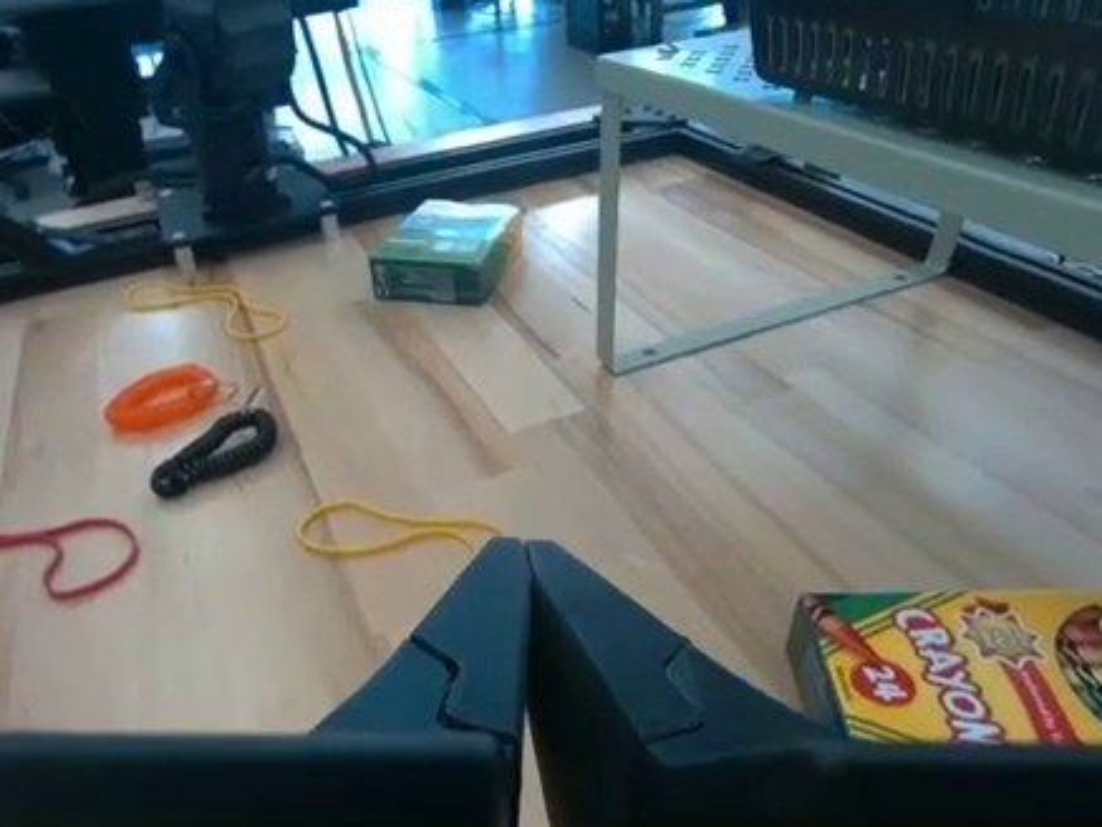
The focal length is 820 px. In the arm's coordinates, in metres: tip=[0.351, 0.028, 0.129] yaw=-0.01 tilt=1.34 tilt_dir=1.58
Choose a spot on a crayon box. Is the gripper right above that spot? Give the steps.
Crayon box: at (1004, 666)
Where the gripper would land: below the image
Gap right in the image ≈ 0.129 m
Gap up in the image ≈ 0.071 m
Image right, in the arm's axes = (cos(yaw), sin(yaw)) = (cos(-0.01), sin(-0.01)) = (1.000, -0.010)
Image up, in the arm's axes = (-sin(yaw), cos(yaw)) = (0.010, 1.000)
Move = gap right × image right + gap up × image up = 0.129 × (1.000, -0.010) + 0.071 × (0.010, 1.000) = (0.130, 0.070) m
Goal = tip + move = (0.351, 0.028) + (0.130, 0.070) = (0.481, 0.098) m
Distance to move = √(0.130² + 0.070²) = 0.148 m
Lined up (within 0.02 m)? 0.148 ≥ 0.02, so no
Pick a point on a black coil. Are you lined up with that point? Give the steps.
Black coil: at (203, 462)
Where the gripper would land: below the image
Gap right in the image ≈ -0.142 m
Gap up in the image ≈ 0.225 m
Image right, in the arm's axes = (cos(yaw), sin(yaw)) = (cos(-0.01), sin(-0.01)) = (1.000, -0.010)
Image up, in the arm's axes = (-sin(yaw), cos(yaw)) = (0.010, 1.000)
Move = gap right × image right + gap up × image up = -0.142 × (1.000, -0.010) + 0.225 × (0.010, 1.000) = (-0.140, 0.226) m
Goal = tip + move = (0.351, 0.028) + (-0.140, 0.226) = (0.211, 0.254) m
Distance to move = √((-0.140)² + 0.226²) = 0.266 m
Lined up (within 0.02 m)? 0.266 ≥ 0.02, so no
